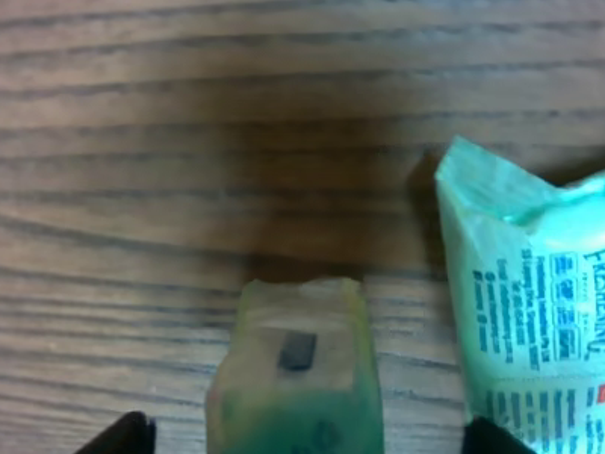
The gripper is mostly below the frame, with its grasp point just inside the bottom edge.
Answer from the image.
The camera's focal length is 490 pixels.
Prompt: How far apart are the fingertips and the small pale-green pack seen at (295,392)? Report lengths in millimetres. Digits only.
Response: 29

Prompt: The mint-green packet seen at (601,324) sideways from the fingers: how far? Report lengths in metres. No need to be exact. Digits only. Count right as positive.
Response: +0.05

